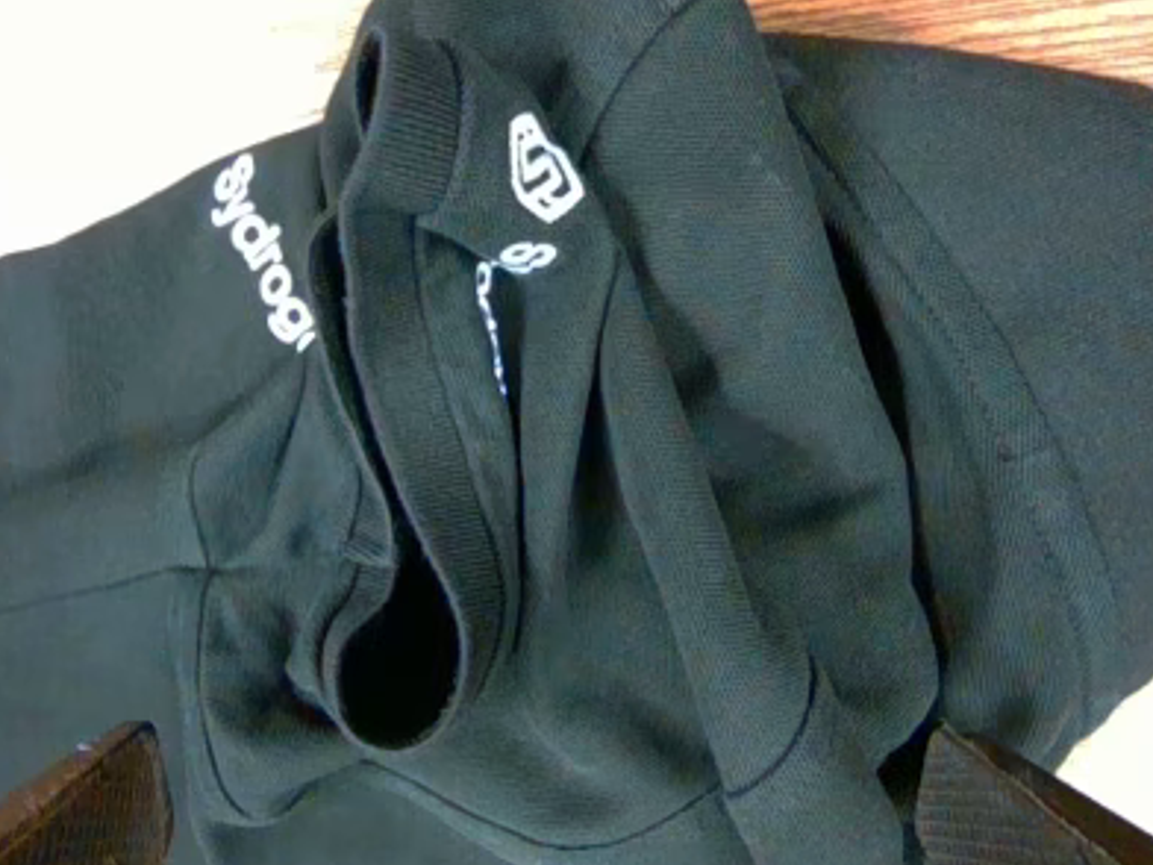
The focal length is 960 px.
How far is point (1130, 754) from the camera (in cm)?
21.0
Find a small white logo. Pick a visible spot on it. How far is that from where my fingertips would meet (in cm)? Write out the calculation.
Where the fingertips would meet: pixel (562, 773), depth ≈ 9.5 cm
Small white logo: pixel (545, 178), depth ≈ 17.1 cm
Ahead = object depth - fingertip depth = 17.1 - 9.5 = 7.6 cm
Right of the fingertips ≈ -0.3 cm
Down from the fingertips ≈ -7.9 cm
Total distance = √(ahead² + right² + down²) = √(7.6² + (-0.3)² + (-7.9)²) = 11.0 cm
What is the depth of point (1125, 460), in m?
0.190
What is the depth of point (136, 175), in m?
0.237
